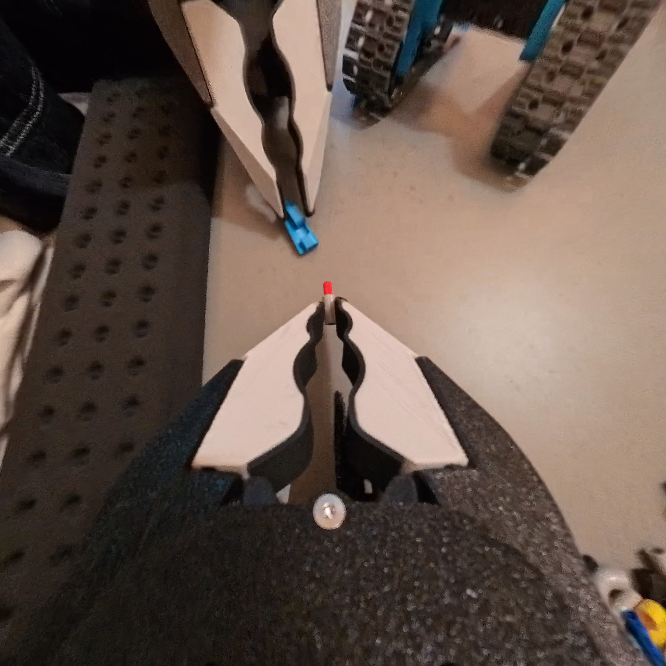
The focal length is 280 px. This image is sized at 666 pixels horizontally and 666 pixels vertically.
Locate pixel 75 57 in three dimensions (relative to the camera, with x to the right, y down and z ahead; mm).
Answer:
(-205, -220, 223)

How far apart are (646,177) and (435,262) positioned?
0.157 metres

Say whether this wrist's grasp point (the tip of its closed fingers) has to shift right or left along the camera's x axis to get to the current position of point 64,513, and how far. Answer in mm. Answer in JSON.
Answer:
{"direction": "left", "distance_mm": 127}

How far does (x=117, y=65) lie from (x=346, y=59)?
0.187 meters

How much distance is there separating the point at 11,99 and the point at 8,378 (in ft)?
0.667

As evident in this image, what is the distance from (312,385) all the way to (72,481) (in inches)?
4.94

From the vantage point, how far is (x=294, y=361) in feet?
0.305

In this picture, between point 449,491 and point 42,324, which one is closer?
point 449,491

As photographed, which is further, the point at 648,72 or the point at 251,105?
the point at 648,72

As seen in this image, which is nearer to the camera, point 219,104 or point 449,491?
point 449,491

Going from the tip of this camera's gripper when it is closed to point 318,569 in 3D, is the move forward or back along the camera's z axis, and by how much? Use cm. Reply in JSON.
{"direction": "back", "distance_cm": 10.8}

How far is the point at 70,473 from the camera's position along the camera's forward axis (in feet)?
0.452

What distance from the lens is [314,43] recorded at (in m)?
0.146

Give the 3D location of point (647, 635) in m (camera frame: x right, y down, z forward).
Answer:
(0.131, 0.126, 0.117)

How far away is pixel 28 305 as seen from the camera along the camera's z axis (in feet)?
0.719

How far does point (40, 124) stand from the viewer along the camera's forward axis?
220 mm

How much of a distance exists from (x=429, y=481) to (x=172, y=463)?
0.057 meters

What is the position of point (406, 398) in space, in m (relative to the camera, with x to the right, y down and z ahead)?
(0.021, 0.019, 0.080)

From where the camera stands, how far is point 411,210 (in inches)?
7.65

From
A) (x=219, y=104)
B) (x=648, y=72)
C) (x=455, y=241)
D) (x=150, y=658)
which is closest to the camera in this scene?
(x=150, y=658)

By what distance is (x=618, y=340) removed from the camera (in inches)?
6.33

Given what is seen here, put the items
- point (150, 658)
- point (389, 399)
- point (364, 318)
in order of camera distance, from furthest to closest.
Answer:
point (364, 318) → point (389, 399) → point (150, 658)

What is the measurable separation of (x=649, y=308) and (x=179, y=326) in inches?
10.86

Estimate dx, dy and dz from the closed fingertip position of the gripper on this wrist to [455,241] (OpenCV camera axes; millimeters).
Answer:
(82, -45, 33)

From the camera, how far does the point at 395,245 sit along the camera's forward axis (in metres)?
0.187

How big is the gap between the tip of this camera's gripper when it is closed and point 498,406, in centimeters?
10.8

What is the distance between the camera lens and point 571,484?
142 mm
